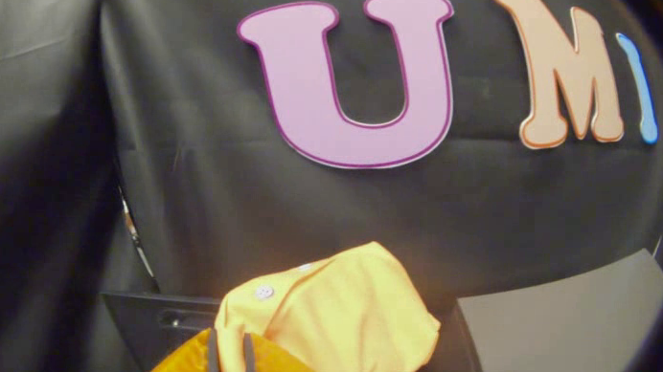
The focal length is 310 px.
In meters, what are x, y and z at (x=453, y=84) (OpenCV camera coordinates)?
(0.185, -0.163, 0.407)

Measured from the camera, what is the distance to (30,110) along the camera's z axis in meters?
0.25

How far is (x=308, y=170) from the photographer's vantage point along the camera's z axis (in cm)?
48.2

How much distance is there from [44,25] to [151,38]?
0.18 meters

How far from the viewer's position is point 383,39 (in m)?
0.40

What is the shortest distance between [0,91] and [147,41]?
0.25 metres

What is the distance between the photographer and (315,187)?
48.8cm

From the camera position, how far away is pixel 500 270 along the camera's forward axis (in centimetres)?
49.4

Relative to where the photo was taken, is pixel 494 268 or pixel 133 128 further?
pixel 494 268

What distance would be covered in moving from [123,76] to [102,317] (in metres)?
0.47

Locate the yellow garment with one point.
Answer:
(344,318)

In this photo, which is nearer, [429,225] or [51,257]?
[51,257]

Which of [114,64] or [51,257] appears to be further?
[114,64]

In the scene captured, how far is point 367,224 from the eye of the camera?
49.7 centimetres

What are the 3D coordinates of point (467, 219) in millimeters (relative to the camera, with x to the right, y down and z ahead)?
(225, 56, 476)

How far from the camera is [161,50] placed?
0.41m

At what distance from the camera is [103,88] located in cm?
36.5

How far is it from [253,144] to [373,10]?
30.2cm
